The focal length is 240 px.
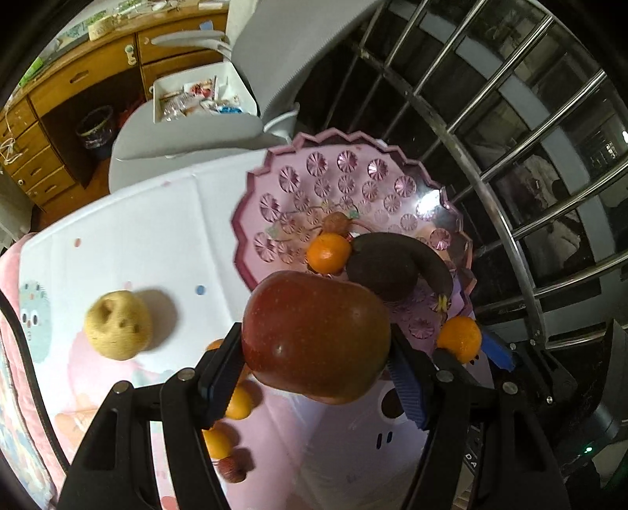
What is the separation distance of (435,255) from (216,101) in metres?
0.69

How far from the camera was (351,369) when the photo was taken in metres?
0.08

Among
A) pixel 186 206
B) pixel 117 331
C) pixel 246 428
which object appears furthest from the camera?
pixel 186 206

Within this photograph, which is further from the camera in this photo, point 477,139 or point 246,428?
point 477,139

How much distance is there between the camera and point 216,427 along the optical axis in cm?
19.4

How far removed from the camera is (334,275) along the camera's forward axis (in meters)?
0.25

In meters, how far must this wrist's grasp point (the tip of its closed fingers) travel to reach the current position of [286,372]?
0.05

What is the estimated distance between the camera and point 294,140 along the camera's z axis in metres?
0.24

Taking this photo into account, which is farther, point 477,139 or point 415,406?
point 477,139

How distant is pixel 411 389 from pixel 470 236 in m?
0.47

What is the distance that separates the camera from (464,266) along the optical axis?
0.860ft

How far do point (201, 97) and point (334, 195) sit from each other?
0.58m

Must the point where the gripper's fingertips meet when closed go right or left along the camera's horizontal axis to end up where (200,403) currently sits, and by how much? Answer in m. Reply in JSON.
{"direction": "left", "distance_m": 0.036}

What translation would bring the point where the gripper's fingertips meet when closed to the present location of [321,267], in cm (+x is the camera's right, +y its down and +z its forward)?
(0.9, -3.3, 11.6)

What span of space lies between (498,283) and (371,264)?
349 millimetres

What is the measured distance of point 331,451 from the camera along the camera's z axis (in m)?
0.21

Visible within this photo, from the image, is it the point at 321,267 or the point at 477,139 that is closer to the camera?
the point at 321,267

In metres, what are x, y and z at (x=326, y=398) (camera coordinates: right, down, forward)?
(0.005, 0.052, 0.086)

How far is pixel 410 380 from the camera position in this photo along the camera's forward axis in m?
0.07

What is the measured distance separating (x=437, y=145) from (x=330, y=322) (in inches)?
19.49

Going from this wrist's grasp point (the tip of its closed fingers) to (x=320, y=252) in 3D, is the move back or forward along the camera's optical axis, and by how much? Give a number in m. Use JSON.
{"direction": "forward", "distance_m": 0.113}

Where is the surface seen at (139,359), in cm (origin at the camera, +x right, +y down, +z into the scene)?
(-18.5, 10.0, 19.5)

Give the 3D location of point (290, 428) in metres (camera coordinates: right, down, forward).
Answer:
(-0.024, 0.174, 0.215)

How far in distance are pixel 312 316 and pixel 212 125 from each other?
1.108 feet

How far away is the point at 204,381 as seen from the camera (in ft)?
0.22

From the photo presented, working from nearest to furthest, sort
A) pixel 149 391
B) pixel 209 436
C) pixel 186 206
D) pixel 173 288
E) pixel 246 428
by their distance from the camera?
pixel 149 391 < pixel 209 436 < pixel 246 428 < pixel 173 288 < pixel 186 206

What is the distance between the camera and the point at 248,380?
223 mm
